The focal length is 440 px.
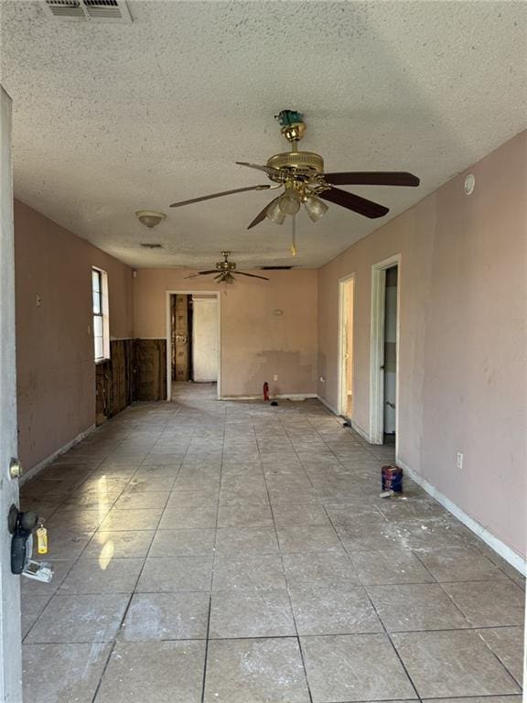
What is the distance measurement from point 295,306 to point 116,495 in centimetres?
538

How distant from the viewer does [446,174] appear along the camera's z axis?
3.03 meters

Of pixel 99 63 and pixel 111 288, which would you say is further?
pixel 111 288

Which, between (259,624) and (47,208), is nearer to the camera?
(259,624)

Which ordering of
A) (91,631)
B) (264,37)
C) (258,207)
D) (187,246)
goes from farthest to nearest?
(187,246)
(258,207)
(91,631)
(264,37)

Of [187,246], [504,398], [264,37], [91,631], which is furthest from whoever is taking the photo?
[187,246]

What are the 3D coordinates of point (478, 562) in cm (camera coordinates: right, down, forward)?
(122, 119, 247)

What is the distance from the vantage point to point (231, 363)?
8.14 m

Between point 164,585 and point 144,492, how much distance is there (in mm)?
1333

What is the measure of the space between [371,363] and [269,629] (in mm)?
3491

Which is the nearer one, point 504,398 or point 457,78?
point 457,78

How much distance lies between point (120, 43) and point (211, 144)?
0.94 m

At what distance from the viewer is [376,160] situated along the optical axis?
279 cm

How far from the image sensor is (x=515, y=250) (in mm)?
2416

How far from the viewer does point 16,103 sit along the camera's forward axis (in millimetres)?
2074

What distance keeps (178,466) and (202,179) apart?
2603 millimetres

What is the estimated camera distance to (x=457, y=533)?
2822mm

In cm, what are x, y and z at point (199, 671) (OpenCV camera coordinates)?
(-25, 124, 169)

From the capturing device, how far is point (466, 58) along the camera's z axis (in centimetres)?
171

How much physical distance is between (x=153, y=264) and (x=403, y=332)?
15.3 ft

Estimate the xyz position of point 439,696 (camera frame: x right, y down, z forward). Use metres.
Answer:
(0.64, 1.24, 1.58)

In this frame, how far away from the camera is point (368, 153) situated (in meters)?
2.67

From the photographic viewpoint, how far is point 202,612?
205cm
